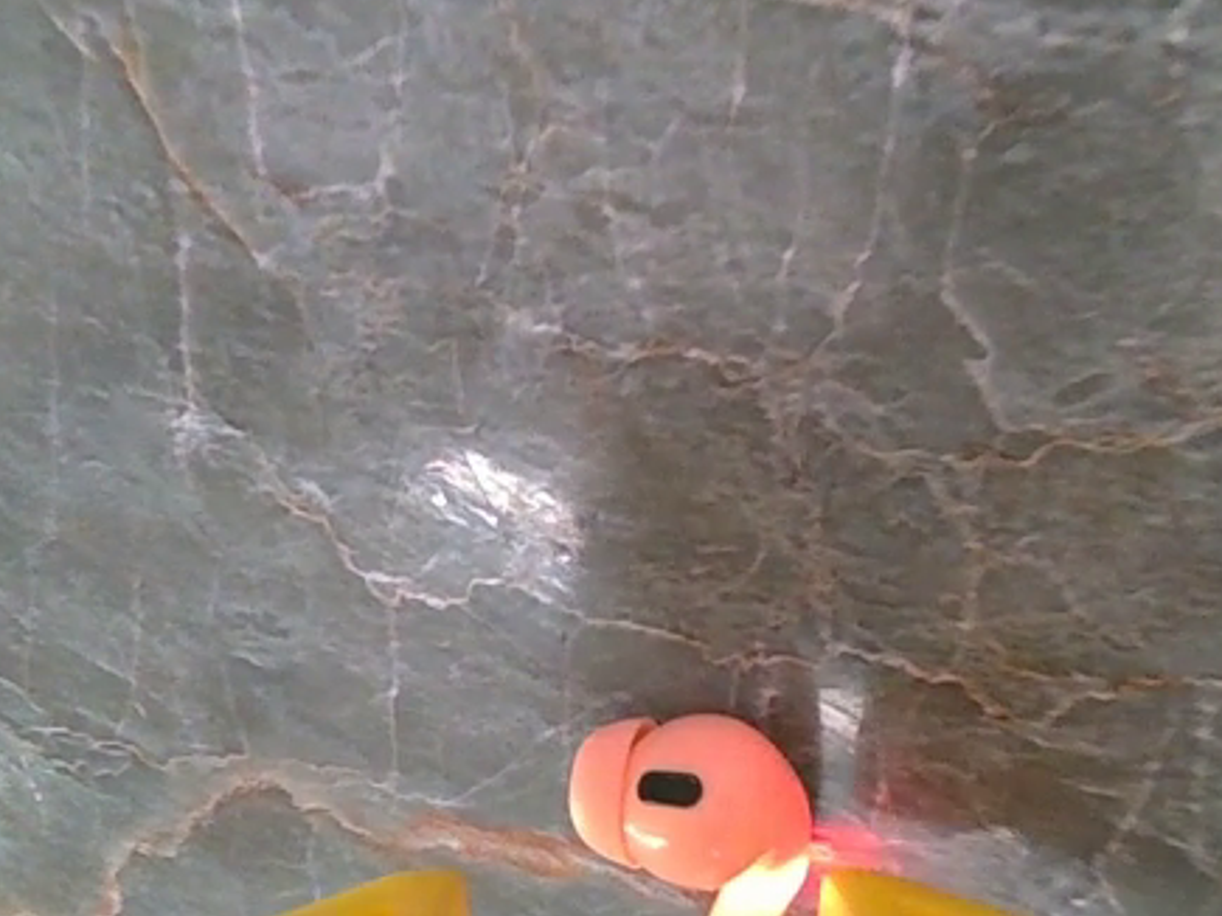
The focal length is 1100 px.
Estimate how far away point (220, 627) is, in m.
0.12
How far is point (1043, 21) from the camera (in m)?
0.08
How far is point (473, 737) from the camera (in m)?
0.11
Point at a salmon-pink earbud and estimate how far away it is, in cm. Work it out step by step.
Pixel: (695, 799)
Edges: (653, 874), (793, 770)
Apparent size = sqrt((793 - 653)**2 + (874 - 770)**2) = 174 px
True size ~ 1.6 cm
Distance = focal length * true size / apparent size = 1100 * 1.6 / 174 = 10.1 cm
